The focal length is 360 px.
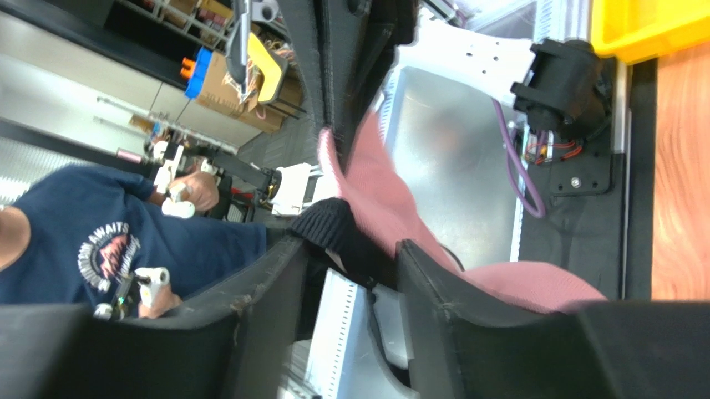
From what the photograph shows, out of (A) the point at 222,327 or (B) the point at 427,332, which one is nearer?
(A) the point at 222,327

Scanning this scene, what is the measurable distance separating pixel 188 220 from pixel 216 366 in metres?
1.006

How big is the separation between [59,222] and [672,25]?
1098mm

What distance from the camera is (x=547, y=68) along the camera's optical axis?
1.250 feet

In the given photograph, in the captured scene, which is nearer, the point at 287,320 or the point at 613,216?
the point at 287,320

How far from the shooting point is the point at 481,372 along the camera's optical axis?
5.8 centimetres

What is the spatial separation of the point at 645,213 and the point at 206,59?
393.4 cm

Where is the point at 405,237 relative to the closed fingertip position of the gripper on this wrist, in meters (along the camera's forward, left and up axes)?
(0.032, -0.028, -0.003)

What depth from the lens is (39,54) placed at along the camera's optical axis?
3.552 m

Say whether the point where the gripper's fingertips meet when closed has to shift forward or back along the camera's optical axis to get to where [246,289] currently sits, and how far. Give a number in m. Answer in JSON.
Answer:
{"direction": "back", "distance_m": 0.063}

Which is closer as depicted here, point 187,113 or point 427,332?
point 427,332

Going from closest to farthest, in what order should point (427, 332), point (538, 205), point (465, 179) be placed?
point (427, 332) → point (538, 205) → point (465, 179)

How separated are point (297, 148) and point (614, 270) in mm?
3099

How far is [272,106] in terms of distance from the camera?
356.2 cm

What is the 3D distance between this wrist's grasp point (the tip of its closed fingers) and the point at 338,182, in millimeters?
28

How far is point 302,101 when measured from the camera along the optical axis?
3.521 meters

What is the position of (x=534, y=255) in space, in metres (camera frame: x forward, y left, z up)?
(0.474, -0.246, -0.075)

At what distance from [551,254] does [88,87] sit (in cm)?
486.8

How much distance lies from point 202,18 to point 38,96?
1.927 m

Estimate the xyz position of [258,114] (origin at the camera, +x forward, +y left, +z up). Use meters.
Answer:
(3.708, 0.955, 0.874)

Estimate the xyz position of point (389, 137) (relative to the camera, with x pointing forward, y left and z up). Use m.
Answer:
(0.824, -0.089, 0.141)

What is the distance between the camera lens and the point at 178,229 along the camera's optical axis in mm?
940

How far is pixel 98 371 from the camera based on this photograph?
3.8 cm

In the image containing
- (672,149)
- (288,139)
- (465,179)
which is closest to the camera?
(672,149)

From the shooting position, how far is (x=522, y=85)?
387 millimetres

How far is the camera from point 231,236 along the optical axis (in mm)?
1016

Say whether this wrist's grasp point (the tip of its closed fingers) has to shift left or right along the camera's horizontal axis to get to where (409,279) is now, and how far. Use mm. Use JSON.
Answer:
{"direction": "right", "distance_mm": 21}
